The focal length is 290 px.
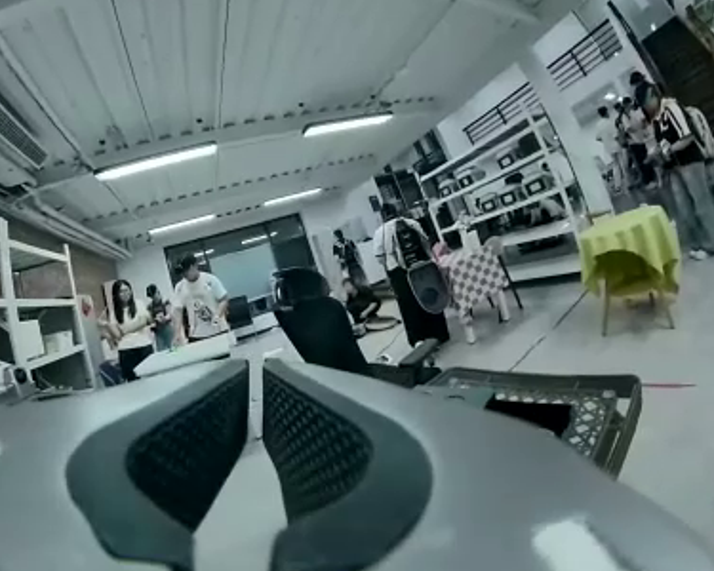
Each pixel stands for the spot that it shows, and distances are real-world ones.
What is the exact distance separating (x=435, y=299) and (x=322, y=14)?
8.256 ft

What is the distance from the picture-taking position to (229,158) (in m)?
3.258

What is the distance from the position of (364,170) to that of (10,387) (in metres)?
5.485

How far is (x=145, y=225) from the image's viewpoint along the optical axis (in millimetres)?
3683

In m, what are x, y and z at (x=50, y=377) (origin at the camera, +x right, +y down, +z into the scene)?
(-2.600, 1.051, 1.655)

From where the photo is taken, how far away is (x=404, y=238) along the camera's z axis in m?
2.621

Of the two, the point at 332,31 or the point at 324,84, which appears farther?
the point at 324,84

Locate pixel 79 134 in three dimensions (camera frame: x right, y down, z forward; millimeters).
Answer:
(-2353, -1255, 1467)

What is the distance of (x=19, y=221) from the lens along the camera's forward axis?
65.85 inches

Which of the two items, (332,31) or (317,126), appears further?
(317,126)

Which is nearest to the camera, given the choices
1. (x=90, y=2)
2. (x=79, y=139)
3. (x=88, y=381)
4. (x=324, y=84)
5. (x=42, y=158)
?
(x=90, y=2)

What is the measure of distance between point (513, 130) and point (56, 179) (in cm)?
509.3

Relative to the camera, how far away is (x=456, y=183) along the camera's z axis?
4227 mm

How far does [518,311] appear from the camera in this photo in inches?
124.50

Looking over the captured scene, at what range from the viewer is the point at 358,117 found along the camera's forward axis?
292.6 cm

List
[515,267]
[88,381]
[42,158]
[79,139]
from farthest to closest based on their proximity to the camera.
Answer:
[515,267] → [88,381] → [79,139] → [42,158]

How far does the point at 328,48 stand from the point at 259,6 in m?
0.866

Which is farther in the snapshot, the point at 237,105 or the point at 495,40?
the point at 495,40

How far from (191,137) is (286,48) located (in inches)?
55.31

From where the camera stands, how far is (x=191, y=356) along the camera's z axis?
194.2 centimetres

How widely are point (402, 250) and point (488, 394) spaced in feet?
6.406

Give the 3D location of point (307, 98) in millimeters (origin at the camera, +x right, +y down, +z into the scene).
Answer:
(-429, -2022, 2686)

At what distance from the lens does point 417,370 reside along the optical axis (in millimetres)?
1339
